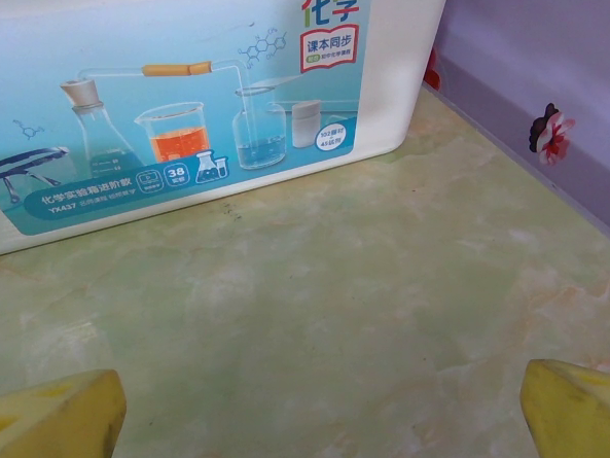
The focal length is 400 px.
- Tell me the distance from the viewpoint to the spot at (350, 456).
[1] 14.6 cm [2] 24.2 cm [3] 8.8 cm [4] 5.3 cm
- 1
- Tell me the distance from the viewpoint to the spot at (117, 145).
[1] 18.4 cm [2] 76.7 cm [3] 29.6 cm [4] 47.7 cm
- 1
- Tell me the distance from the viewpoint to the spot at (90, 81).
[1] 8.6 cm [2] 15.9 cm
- 2
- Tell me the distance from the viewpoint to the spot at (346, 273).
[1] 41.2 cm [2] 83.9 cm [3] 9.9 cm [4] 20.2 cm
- 4
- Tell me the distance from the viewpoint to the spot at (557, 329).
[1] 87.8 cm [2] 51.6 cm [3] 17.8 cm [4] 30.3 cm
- 3
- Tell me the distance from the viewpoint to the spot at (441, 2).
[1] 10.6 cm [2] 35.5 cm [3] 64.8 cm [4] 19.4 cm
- 4
